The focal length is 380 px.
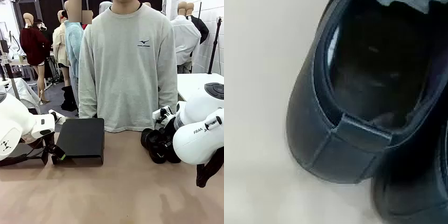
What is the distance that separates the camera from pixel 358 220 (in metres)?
0.25

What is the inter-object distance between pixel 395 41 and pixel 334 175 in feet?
0.38

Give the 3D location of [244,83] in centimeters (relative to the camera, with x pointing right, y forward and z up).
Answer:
(-6.1, 25.4, 2.0)

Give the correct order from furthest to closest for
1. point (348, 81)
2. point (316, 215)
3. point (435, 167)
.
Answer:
point (348, 81)
point (316, 215)
point (435, 167)

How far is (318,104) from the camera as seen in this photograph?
0.17 m

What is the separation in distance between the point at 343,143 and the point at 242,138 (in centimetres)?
9.6

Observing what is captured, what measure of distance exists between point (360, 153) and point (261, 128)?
0.09m

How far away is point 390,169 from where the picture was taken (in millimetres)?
230

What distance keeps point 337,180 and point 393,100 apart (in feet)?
0.25

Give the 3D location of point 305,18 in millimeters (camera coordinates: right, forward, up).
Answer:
(-21, 273, 68)

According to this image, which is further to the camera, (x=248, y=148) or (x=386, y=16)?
(x=386, y=16)

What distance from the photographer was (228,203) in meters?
0.23

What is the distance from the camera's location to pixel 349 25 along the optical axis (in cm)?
26.8

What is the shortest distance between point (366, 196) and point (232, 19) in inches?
6.09

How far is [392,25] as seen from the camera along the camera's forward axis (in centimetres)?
27.7

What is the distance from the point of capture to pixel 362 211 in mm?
248

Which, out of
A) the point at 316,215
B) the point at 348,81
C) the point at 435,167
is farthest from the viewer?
the point at 348,81

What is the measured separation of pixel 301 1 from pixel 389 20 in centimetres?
6.5

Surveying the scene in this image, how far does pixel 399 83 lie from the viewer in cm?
27.1

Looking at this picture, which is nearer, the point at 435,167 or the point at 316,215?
the point at 435,167

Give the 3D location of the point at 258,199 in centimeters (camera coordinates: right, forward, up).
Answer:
(-5.0, 23.8, -5.5)

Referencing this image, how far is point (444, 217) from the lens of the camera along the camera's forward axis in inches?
7.11
